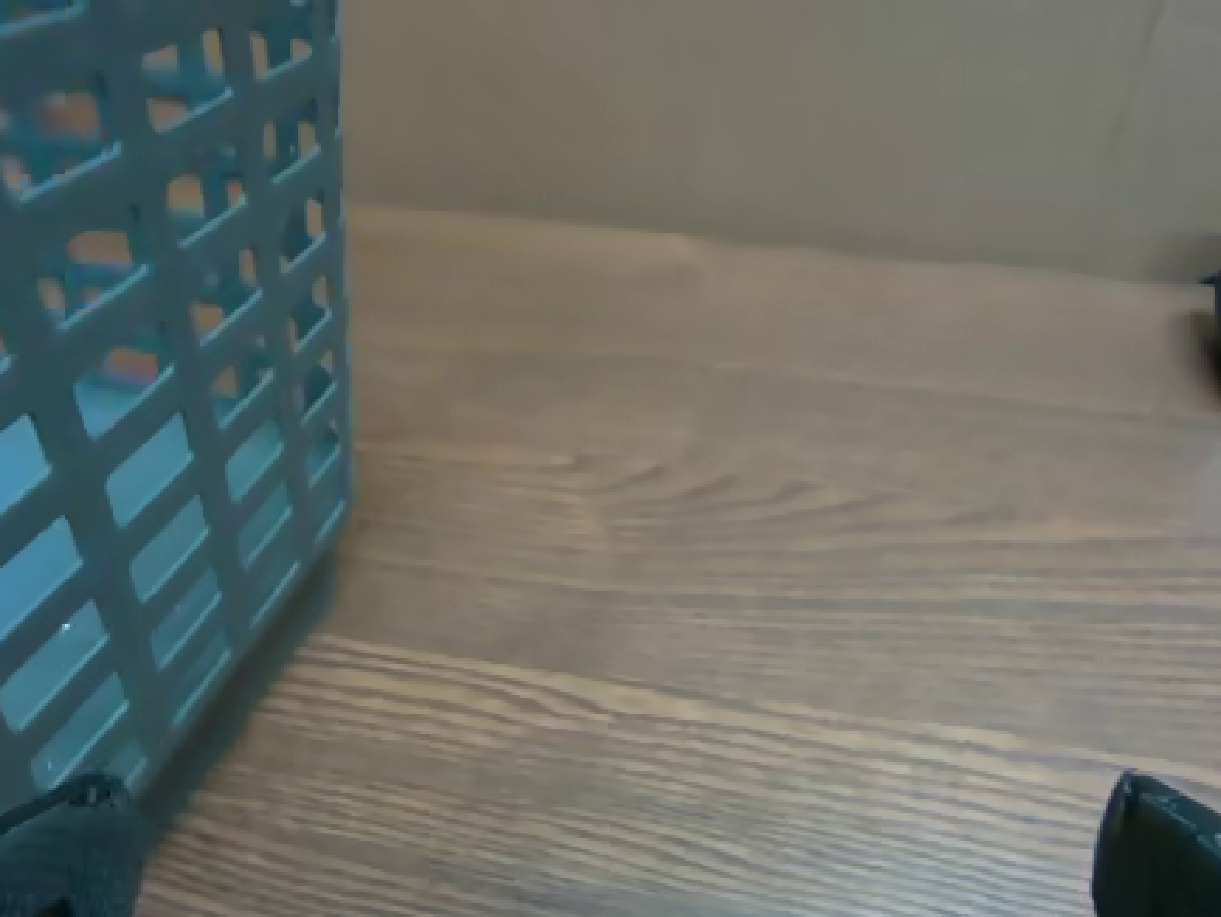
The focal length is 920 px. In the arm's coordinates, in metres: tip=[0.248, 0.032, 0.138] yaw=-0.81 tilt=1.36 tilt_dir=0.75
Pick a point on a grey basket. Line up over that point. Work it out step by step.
Grey basket: pixel (26, 305)
Where the gripper would land: below the picture
Offset right in the picture ~ -0.092 m
Offset up in the picture ~ 0.077 m
Picture right, in the arm's axes = (cos(yaw), sin(yaw)) = (cos(-0.81), sin(-0.81)) = (0.689, -0.724)
Picture up, in the arm's axes = (-sin(yaw), cos(yaw)) = (0.724, 0.689)
Move = offset right * picture right + offset up * picture up = -0.092 * (0.689, -0.724) + 0.077 * (0.724, 0.689) = (-0.008, 0.120) m
Goal = tip + move = (0.248, 0.032) + (-0.008, 0.120) = (0.240, 0.152) m
Distance to move = sqrt((-0.008)**2 + 0.120**2) = 0.120 m
Lined up before moving (within 0.02 m)? 0.120 >= 0.02, so no
